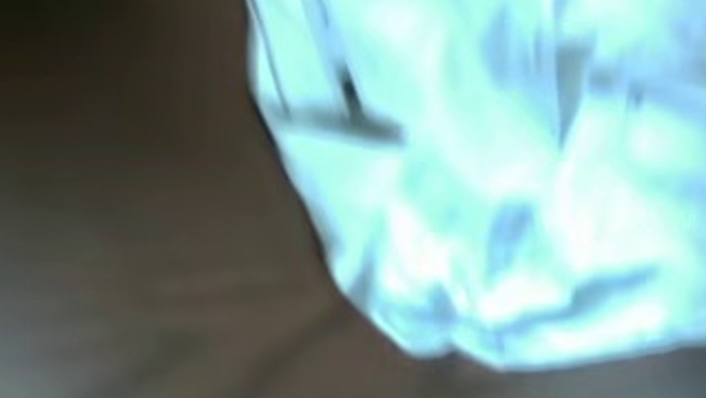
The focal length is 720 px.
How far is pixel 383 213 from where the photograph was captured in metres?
0.271

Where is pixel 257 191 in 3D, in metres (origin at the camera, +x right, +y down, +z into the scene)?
(-0.032, -0.003, 0.237)

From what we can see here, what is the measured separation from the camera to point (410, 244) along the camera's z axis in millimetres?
280

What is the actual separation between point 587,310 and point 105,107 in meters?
0.240

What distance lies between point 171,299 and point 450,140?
0.130 metres

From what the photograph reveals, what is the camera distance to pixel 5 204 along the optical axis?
0.186 meters

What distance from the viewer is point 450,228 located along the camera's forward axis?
29.2 centimetres

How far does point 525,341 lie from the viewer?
322mm

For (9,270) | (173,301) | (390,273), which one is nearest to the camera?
(9,270)

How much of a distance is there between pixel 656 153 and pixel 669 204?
0.028m

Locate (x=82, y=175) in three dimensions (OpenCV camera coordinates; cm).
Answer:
(-7.9, -0.7, 20.0)

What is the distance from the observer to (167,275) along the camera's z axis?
0.713 ft

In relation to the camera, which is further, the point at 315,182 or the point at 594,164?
the point at 594,164

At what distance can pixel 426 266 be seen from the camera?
0.285 meters

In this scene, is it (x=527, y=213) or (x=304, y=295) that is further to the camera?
(x=527, y=213)

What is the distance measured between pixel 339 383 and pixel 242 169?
86 mm

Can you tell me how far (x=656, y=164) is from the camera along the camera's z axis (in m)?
0.378

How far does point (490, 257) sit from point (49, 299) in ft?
0.591

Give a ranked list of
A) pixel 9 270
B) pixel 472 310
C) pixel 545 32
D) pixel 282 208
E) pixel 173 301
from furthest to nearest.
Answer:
pixel 545 32 > pixel 472 310 > pixel 282 208 > pixel 173 301 > pixel 9 270

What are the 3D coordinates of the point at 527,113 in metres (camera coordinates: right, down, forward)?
(0.071, -0.036, 0.319)

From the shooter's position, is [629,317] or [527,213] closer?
[527,213]

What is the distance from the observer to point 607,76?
349mm

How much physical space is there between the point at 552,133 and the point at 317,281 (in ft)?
0.442
